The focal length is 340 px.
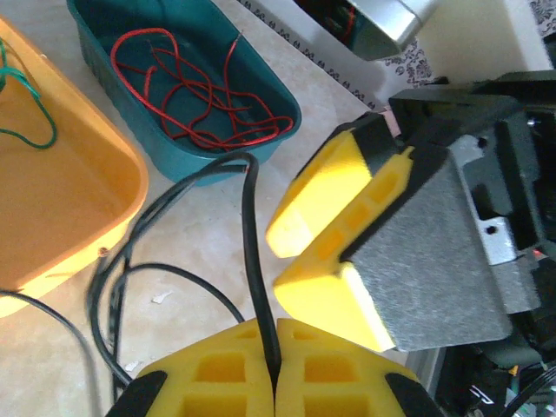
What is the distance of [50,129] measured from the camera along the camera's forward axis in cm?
30.3

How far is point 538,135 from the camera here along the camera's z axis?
9.0cm

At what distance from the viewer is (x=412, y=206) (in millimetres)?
84

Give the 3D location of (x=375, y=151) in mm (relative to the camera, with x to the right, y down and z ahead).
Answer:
(46, -27, 152)

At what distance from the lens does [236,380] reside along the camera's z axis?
0.237 feet

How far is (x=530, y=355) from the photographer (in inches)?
12.41

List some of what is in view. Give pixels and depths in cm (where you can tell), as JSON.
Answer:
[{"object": "black cable", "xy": [253, 235]}, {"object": "teal tray", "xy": [278, 110], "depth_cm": 37.8}]

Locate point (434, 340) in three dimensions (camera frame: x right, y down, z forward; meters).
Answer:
(0.046, 0.037, 0.097)

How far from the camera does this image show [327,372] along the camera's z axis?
0.242ft

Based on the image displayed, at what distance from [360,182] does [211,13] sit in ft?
1.14

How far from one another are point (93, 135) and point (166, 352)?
17.9 centimetres

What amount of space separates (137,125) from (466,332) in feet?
0.96

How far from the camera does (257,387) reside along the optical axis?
0.197 feet

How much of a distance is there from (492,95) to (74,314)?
273mm

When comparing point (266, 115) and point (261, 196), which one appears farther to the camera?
point (266, 115)

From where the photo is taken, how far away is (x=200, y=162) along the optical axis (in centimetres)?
28.2

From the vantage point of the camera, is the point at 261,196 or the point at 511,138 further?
the point at 261,196

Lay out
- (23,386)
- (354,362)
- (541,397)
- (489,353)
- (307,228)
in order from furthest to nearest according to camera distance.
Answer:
(541,397) → (489,353) → (23,386) → (307,228) → (354,362)
